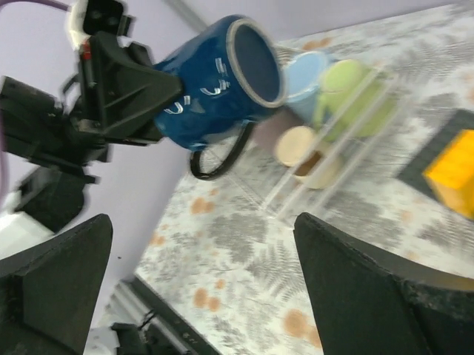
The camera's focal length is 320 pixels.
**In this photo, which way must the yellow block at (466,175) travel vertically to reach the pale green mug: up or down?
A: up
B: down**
A: up

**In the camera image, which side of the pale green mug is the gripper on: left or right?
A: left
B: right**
A: left

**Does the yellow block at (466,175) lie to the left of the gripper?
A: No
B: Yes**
A: No

